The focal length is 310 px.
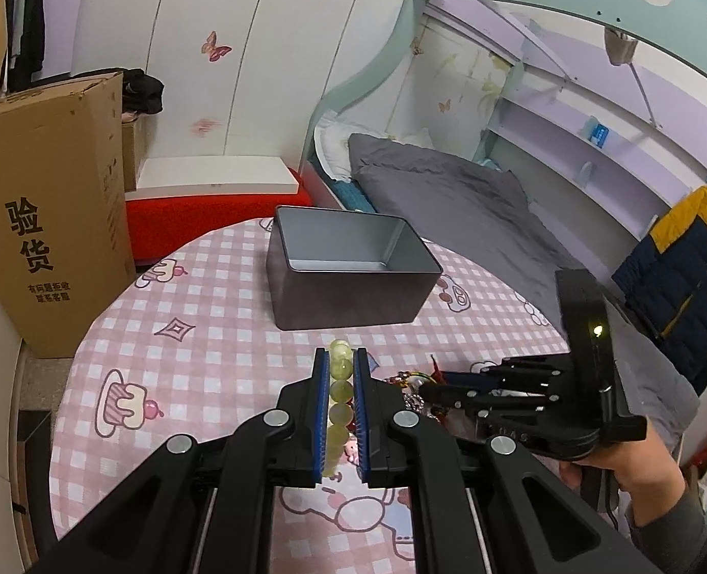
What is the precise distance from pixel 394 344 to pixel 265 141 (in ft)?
4.27

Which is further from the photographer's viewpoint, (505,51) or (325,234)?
(505,51)

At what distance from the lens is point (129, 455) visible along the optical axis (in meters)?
0.14

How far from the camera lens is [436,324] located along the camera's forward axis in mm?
326

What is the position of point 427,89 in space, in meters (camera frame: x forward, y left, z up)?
(1.391, -0.399, 1.030)

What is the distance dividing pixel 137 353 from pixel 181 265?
0.11 metres

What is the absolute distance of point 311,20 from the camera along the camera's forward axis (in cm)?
94.5

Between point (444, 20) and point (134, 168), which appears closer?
point (134, 168)

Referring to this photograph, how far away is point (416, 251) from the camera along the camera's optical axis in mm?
315

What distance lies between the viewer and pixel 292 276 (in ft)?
0.74

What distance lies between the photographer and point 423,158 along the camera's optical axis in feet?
4.28

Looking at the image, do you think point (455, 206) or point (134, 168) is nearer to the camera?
point (134, 168)

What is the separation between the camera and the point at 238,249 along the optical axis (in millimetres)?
319

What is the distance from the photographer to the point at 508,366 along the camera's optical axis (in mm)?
245

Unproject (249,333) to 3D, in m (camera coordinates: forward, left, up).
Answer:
(0.249, 0.086, -0.039)

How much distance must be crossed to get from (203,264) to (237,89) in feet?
3.79

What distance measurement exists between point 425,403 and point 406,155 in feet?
4.09

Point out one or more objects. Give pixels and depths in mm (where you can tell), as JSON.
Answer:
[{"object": "bed", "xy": [441, 195], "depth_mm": 1185}, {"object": "red bench", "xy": [217, 210], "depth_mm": 1042}, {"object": "cardboard box", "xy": [44, 210]}, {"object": "pale yellow-green bead bracelet", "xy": [339, 393]}]
